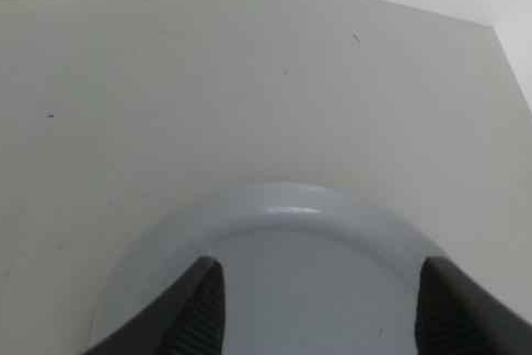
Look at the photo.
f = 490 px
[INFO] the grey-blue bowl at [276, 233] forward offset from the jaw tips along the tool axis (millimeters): 149
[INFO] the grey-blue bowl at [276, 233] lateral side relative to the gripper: left
